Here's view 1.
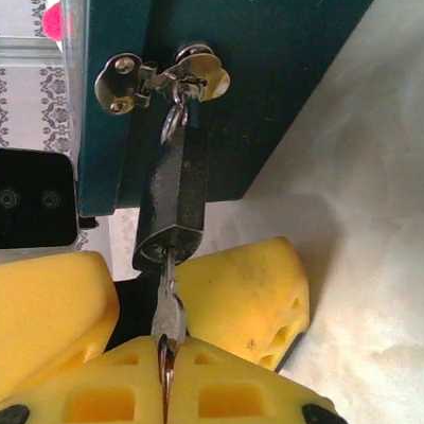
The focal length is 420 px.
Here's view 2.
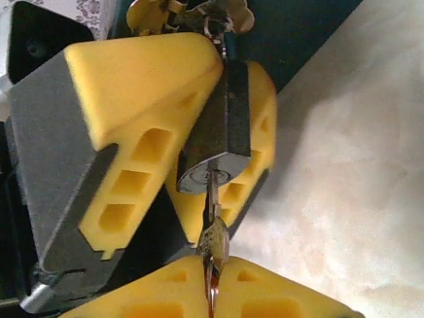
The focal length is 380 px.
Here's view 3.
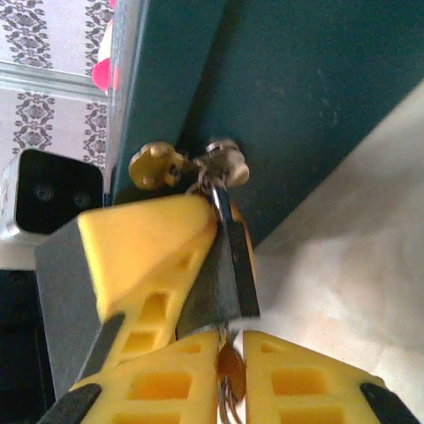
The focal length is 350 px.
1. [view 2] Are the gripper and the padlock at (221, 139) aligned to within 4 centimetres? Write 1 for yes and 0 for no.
1
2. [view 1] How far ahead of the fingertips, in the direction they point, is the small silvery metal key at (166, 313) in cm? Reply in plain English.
0.6 centimetres more.
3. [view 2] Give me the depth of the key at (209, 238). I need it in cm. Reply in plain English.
Estimated at 9.1 centimetres.
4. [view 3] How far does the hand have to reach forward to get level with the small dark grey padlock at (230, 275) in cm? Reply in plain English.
About 0.6 centimetres, forward only.
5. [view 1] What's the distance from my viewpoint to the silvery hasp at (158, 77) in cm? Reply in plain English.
I'd say 11.3 centimetres.
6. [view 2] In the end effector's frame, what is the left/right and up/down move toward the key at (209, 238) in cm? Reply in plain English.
I'd say 0.1 centimetres to the right and 1.0 centimetres up.
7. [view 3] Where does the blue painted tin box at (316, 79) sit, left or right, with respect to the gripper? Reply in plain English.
Right for the blue painted tin box at (316, 79).
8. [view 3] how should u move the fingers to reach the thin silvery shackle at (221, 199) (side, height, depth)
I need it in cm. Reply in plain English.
Shift 0.2 centimetres to the left, 3.3 centimetres up and 2.4 centimetres forward.
